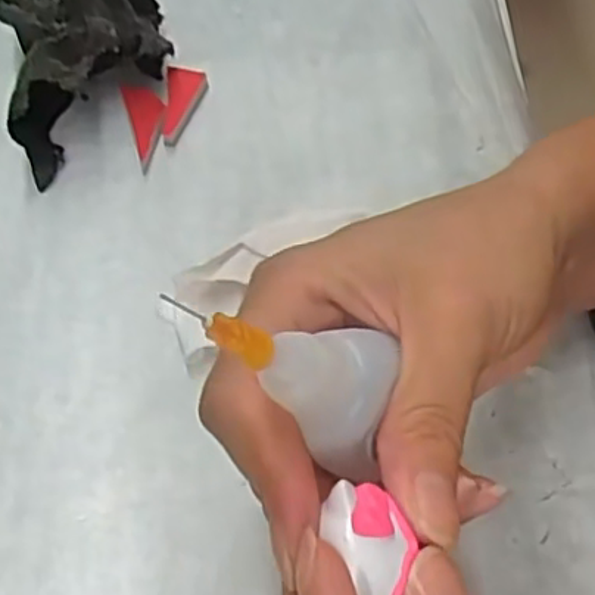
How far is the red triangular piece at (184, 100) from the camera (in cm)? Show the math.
Endpoints: (180, 66), (174, 145)
Physical size ~ 3.0 cm
Apparent size = sqrt((180 - 174)**2 + (145 - 66)**2) = 79 px
Focal length ~ 840 px
Depth = focal length * physical size / apparent size = 840 * 3.0 / 79 = 31.9 cm
